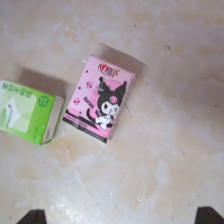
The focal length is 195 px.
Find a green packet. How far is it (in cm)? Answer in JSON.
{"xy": [25, 112], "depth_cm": 21.3}
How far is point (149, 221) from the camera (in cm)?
20.3
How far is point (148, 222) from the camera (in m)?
0.203
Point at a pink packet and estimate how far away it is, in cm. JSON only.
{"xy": [100, 98], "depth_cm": 19.6}
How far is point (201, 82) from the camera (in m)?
0.203
